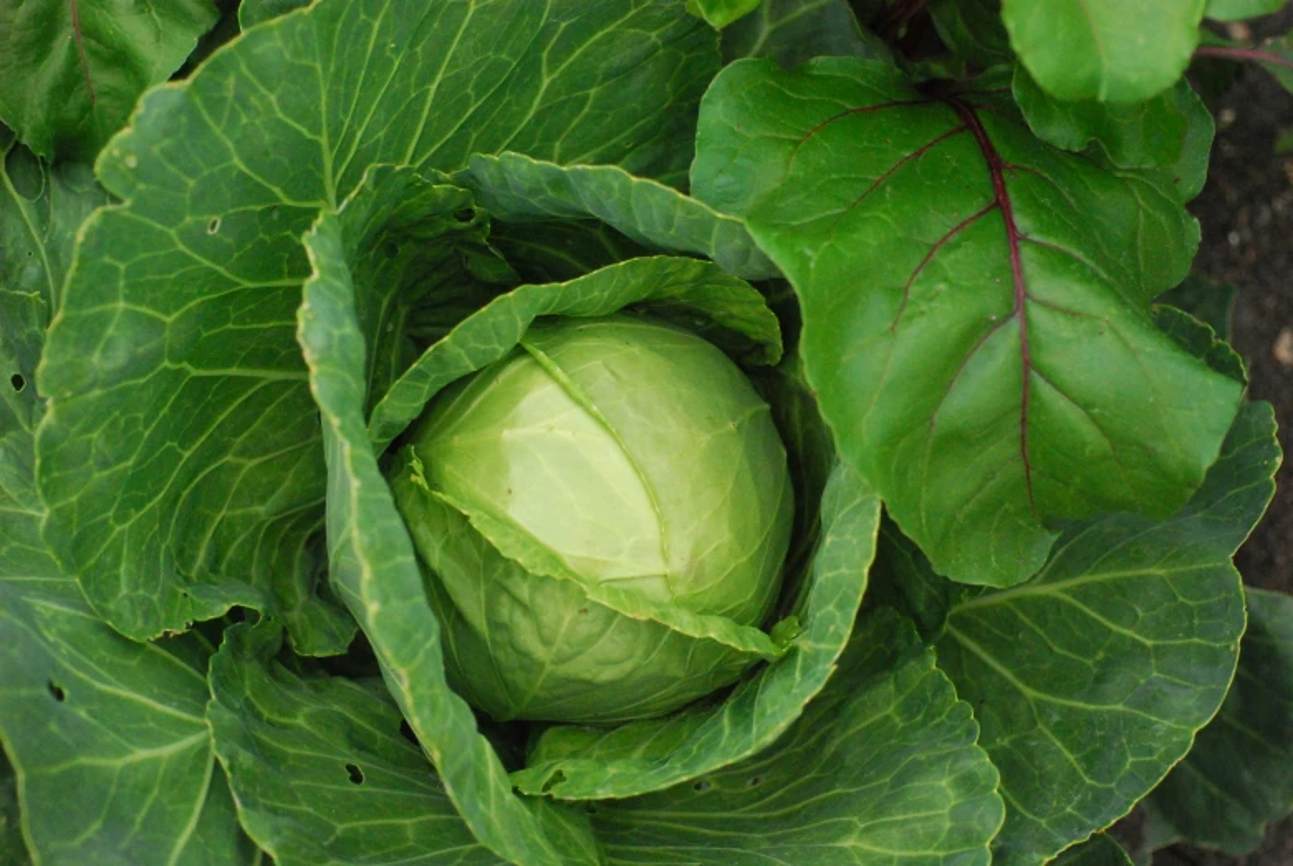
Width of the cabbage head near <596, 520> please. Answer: 15.9 centimetres
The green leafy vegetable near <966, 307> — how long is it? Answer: 22.2 centimetres
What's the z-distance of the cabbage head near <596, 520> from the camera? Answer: 68.3 centimetres
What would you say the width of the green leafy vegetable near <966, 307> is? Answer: 14.2 centimetres
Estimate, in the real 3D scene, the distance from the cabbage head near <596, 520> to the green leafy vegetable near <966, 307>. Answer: 15.7 centimetres
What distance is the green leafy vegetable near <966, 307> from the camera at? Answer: 64.9 centimetres
